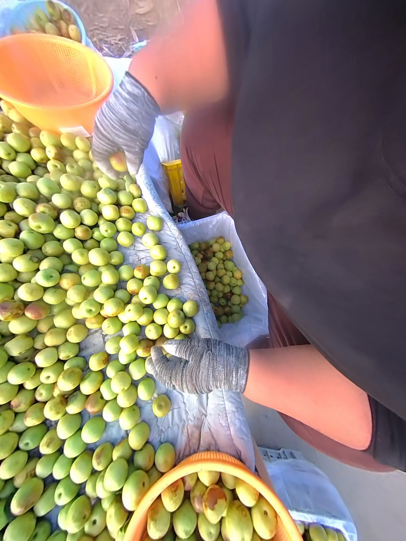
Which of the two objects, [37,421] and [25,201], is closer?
[37,421]

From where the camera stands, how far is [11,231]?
0.349m

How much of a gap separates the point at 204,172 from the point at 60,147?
0.380 metres

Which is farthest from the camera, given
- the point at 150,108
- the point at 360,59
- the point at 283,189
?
the point at 150,108

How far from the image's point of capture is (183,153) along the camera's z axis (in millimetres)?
447

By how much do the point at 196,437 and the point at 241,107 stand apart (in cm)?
52.3

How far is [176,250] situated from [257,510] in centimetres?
48.8

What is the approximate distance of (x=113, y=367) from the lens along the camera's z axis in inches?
13.71

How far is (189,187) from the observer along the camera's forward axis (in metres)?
0.529

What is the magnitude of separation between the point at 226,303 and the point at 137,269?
42.2 centimetres

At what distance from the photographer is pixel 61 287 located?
1.196 ft

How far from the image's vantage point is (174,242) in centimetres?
44.7

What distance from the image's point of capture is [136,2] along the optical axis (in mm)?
1374

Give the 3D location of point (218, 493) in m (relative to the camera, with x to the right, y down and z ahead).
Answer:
(0.025, 0.364, 0.282)

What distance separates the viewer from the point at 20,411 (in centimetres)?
32.7

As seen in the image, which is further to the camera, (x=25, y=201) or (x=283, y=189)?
(x=25, y=201)

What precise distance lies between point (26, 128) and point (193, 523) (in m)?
0.942

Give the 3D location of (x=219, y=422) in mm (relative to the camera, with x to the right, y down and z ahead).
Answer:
(31, 289, 328)

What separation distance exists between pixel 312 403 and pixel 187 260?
346 mm

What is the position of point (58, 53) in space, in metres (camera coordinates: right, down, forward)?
(-0.396, -0.595, 0.473)

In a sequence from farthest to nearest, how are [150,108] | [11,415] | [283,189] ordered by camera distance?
[11,415] → [150,108] → [283,189]

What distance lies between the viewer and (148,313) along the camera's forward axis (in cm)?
37.5
